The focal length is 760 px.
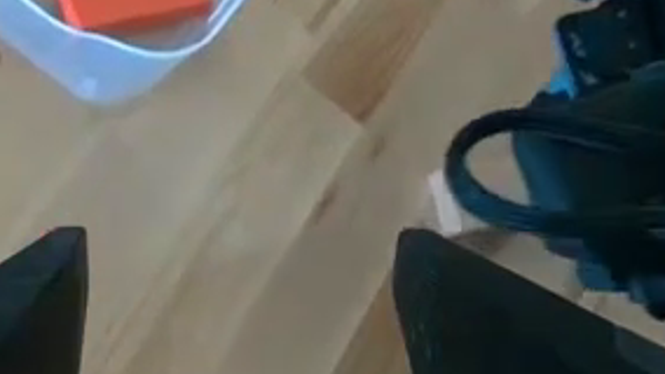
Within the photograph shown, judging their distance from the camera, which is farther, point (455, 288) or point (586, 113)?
point (586, 113)

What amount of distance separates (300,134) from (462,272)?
0.819 ft

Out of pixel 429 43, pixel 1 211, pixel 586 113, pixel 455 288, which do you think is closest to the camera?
pixel 455 288

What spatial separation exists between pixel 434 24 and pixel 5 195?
22.4 centimetres

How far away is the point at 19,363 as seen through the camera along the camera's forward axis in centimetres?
6.9

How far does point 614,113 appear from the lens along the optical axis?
238mm

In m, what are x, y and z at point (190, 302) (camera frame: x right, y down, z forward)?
(-0.057, 0.046, 0.303)

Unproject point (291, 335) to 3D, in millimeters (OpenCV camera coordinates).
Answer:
(-18, 61, 319)

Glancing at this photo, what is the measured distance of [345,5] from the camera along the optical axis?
36.7 centimetres

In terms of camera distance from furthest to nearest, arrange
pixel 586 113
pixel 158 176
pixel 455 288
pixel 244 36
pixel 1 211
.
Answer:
pixel 244 36 → pixel 158 176 → pixel 1 211 → pixel 586 113 → pixel 455 288

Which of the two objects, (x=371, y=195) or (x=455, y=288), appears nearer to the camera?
(x=455, y=288)

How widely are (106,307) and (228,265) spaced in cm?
5.3

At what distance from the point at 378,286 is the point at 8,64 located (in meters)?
0.183

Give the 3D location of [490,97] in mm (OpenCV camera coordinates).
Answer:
(75, -45, 392)

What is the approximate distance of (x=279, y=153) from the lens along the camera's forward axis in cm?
33.5

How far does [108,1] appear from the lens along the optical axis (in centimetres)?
29.4

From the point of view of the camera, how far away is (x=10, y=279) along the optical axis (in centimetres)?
8.1

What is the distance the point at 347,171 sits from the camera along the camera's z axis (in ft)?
1.140

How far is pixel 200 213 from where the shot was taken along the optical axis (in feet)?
1.025

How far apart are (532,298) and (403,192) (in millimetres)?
269

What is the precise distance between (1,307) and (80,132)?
0.775ft

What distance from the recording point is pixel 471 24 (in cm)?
39.9
